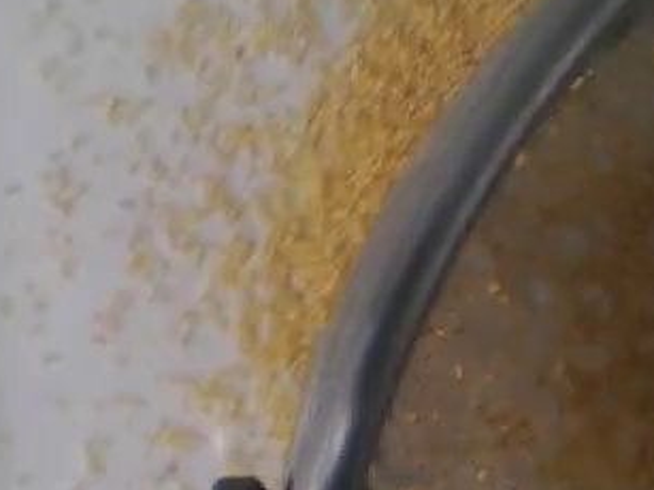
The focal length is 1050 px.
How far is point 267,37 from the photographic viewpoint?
19.0cm

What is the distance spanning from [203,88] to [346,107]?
2.6 cm

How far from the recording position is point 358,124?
0.192 metres

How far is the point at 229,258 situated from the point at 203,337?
0.049 ft

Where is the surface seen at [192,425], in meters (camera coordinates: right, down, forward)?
(-0.024, 0.033, 0.189)

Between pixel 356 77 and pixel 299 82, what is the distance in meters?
0.011

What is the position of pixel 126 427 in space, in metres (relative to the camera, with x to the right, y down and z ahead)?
(-0.036, 0.033, 0.187)

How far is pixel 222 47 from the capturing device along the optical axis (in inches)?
7.43

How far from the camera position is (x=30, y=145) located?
0.600 ft

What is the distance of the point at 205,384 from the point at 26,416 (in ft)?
0.106

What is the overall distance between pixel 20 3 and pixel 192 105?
0.113 ft

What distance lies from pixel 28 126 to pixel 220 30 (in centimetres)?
3.8

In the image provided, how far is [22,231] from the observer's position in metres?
0.183

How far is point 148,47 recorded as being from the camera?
0.186 metres

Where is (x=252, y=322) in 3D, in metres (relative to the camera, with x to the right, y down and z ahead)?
(-0.014, 0.014, 0.190)

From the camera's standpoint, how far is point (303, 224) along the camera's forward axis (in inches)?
7.52

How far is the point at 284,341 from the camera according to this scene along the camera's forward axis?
0.627 feet

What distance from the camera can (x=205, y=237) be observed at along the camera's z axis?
0.188 meters
